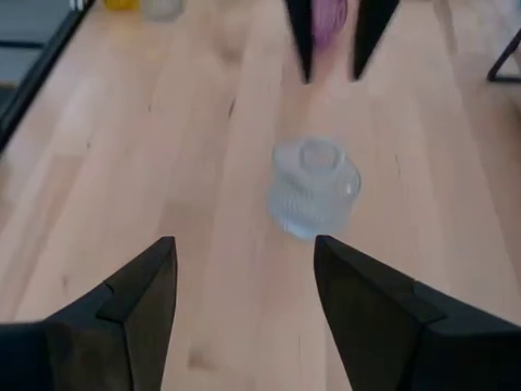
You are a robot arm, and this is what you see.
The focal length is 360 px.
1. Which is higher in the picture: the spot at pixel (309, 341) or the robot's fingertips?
In the picture, the robot's fingertips appear higher than the spot at pixel (309, 341).
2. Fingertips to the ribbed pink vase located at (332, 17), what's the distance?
My estimate: 38.7 cm.
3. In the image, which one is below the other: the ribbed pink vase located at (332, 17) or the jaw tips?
In the image, the jaw tips are below the ribbed pink vase located at (332, 17).
